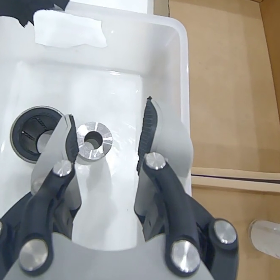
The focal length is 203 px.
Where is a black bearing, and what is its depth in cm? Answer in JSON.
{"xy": [29, 133], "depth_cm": 19.3}
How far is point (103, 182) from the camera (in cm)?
24.3
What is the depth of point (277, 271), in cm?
24.1
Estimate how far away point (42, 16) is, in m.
0.193
